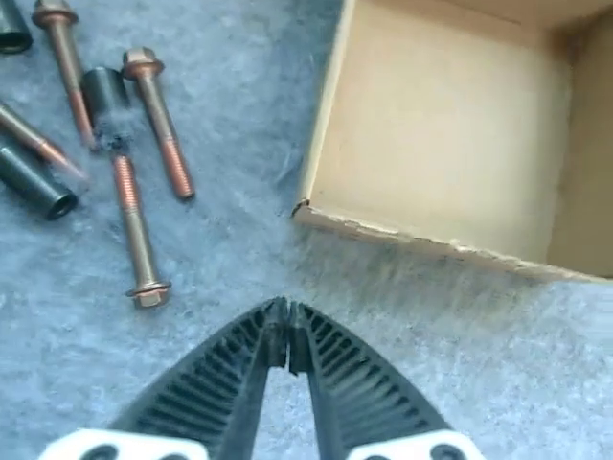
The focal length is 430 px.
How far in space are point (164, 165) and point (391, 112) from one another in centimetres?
12.3

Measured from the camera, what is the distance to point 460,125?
243 mm

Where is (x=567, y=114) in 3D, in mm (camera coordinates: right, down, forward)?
(147, -68, 255)

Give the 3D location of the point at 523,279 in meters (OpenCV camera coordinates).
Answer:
(0.114, 0.027, 0.239)

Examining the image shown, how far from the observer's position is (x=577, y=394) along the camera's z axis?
23.6cm

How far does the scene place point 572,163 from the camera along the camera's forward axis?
0.24 m

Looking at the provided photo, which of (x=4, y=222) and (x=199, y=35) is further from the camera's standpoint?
(x=199, y=35)

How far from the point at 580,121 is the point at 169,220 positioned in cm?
23.2

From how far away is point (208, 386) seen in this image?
0.09 meters

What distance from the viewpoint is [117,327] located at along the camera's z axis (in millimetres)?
204

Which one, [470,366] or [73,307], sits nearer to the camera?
[73,307]

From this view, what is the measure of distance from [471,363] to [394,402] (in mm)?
158

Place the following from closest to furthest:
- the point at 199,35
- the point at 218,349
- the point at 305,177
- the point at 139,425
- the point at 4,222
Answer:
the point at 139,425 < the point at 218,349 < the point at 305,177 < the point at 4,222 < the point at 199,35

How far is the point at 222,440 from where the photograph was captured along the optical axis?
0.08m

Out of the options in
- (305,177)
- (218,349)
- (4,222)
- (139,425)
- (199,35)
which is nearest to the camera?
(139,425)

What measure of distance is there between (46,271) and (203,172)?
0.281 feet

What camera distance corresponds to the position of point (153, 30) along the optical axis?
22.4cm

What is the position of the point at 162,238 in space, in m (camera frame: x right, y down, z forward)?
(-0.076, 0.004, 0.212)

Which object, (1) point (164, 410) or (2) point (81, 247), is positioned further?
(2) point (81, 247)

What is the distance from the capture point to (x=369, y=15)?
0.24 metres

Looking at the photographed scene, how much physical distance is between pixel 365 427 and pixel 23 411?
18.6cm

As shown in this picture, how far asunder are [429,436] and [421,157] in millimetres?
181

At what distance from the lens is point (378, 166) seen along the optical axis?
0.23 meters
